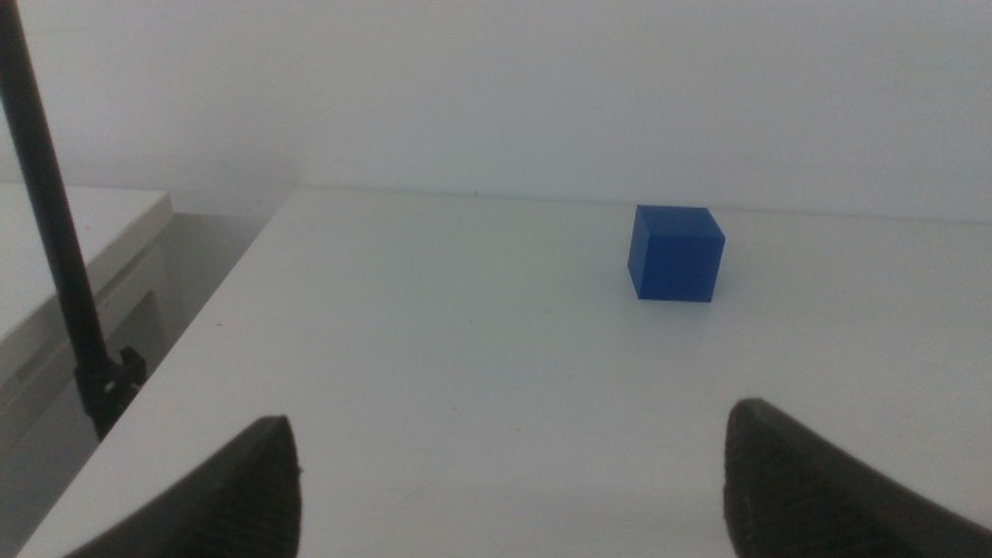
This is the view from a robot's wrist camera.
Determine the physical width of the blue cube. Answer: ~5.9 cm.
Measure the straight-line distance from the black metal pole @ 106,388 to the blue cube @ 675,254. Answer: ~39.5 cm.
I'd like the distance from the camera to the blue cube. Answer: ~46.9 cm.
